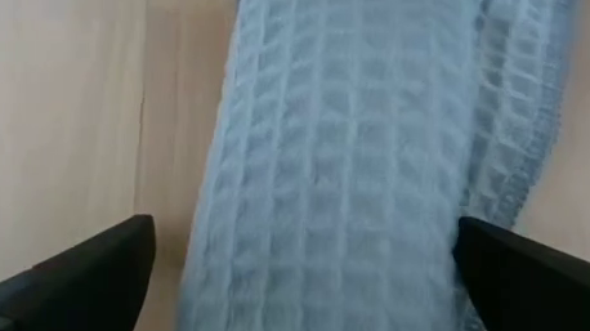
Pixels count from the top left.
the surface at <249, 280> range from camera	9 cm.
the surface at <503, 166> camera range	12 cm.
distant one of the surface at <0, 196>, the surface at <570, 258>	The surface at <0, 196>.
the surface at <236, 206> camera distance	10 cm.
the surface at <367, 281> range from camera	9 cm.
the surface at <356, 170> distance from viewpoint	10 cm.
